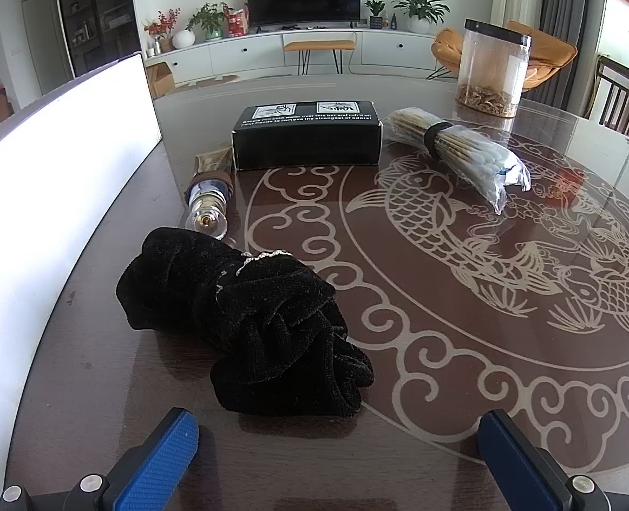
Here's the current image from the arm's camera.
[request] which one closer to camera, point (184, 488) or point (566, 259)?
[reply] Point (184, 488)
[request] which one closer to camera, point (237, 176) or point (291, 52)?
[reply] Point (237, 176)
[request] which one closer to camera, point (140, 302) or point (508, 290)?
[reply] Point (140, 302)
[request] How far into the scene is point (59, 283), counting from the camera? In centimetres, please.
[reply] 16.0 cm
